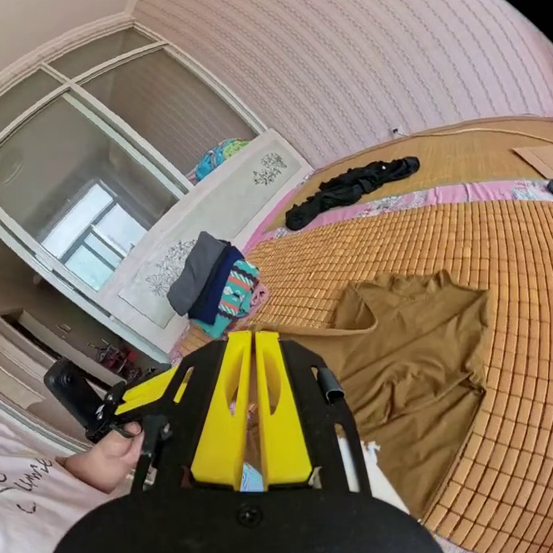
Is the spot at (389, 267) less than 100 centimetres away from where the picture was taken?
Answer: Yes.
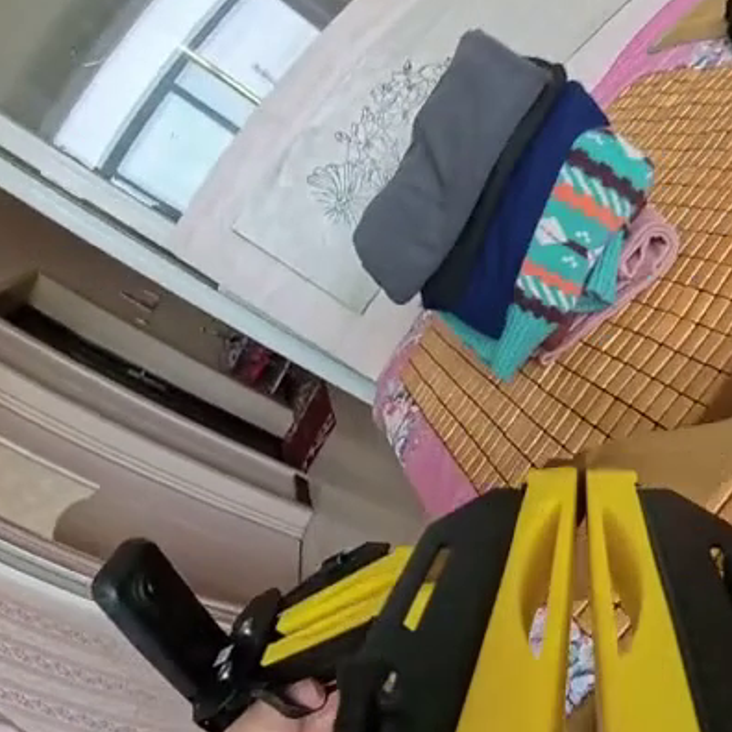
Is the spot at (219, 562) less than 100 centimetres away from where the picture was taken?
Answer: No.
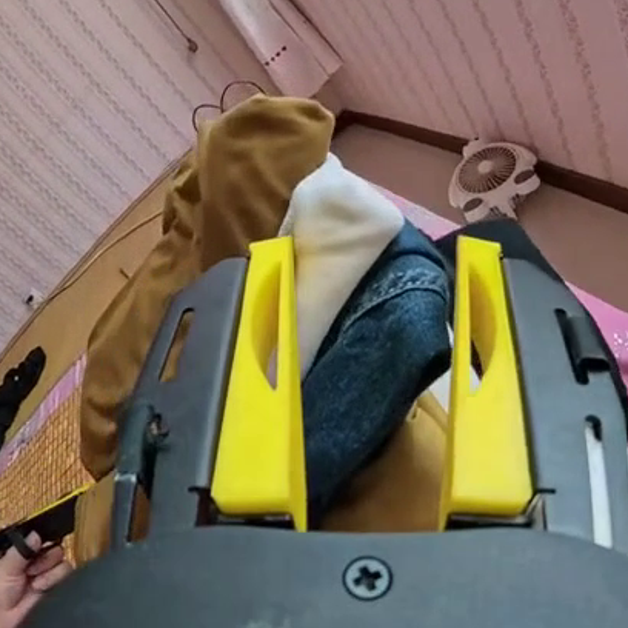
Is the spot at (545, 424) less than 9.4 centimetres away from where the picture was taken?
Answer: Yes.
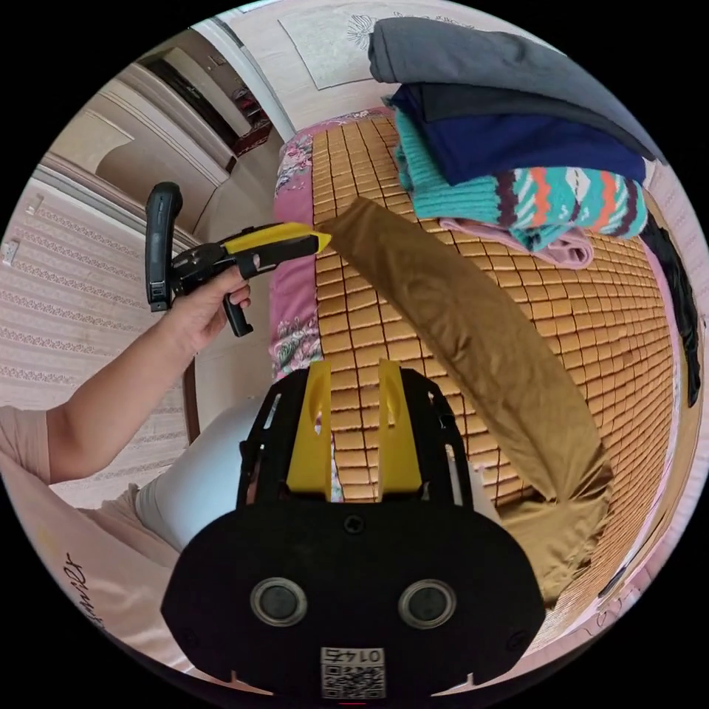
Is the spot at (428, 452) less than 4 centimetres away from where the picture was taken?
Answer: No.
